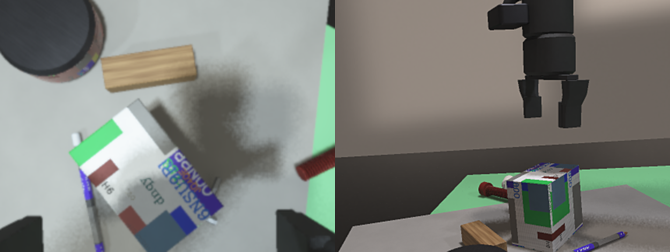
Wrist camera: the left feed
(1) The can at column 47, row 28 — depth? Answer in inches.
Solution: About 9.3 in.
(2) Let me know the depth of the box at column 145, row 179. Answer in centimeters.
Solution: About 17.9 cm.
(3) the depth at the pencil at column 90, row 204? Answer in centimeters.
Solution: About 25.6 cm.
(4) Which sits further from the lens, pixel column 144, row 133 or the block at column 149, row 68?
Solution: The block at column 149, row 68.
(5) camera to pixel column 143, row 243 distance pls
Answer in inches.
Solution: About 7.0 in.
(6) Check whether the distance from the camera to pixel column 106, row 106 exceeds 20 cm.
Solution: Yes.
